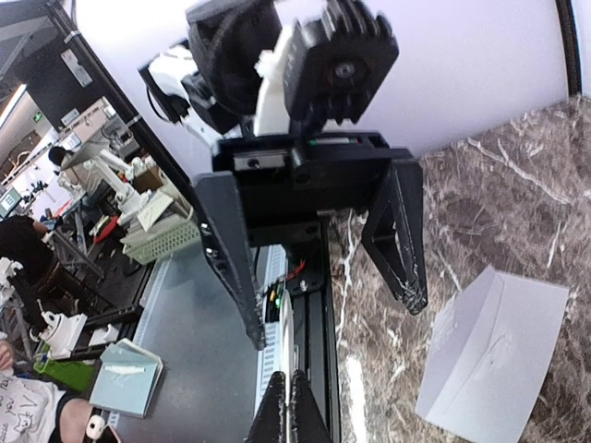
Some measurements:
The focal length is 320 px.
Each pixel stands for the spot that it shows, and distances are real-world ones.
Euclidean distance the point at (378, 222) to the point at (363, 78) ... 0.093 m
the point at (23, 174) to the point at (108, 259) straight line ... 1.460 m
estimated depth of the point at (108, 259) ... 3.292 m
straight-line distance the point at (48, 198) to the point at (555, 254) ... 4.137 m
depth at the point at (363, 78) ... 0.107 m
